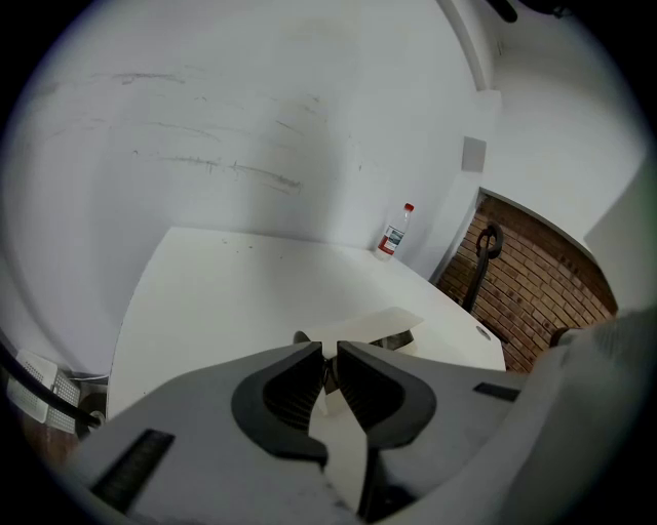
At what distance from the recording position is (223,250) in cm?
24.5

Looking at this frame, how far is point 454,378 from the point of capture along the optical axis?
0.148 feet

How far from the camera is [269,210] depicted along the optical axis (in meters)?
0.345

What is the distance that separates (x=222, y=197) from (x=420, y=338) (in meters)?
0.474

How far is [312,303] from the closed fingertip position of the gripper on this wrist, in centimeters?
12.2

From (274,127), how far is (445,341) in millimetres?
567

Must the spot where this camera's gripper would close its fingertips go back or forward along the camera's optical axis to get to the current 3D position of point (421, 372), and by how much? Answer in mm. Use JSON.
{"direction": "back", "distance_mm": 53}

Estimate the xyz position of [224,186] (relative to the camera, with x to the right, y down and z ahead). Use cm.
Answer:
(-21.4, -15.1, 26.3)

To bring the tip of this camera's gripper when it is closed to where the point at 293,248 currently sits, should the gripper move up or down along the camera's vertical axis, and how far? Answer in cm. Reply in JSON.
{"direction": "up", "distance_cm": 8.1}

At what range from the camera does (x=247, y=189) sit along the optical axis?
29.3 centimetres

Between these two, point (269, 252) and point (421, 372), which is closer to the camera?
point (421, 372)

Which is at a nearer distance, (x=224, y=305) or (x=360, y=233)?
(x=224, y=305)

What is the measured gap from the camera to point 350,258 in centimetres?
45.2

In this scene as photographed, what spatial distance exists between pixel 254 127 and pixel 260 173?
0.097 m

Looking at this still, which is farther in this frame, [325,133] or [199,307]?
[325,133]

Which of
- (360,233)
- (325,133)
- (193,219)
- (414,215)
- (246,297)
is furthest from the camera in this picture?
(414,215)

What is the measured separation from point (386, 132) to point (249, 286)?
1.849ft

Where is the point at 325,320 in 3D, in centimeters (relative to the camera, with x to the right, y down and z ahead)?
(-0.5, 8.4, 20.6)

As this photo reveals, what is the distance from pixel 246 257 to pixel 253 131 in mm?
253

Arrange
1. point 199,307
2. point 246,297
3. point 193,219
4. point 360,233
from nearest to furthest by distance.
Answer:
point 199,307 → point 246,297 → point 193,219 → point 360,233

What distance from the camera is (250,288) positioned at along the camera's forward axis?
201 millimetres

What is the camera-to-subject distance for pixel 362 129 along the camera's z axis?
1.157ft

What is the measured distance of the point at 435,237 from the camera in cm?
94.6

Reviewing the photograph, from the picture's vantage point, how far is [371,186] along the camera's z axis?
0.477m

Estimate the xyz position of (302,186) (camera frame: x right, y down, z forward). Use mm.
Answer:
(-67, -183, 358)

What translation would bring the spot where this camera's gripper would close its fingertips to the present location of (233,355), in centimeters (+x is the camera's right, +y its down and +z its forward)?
(-9.8, 3.6, 0.8)

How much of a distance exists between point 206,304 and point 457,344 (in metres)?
0.460
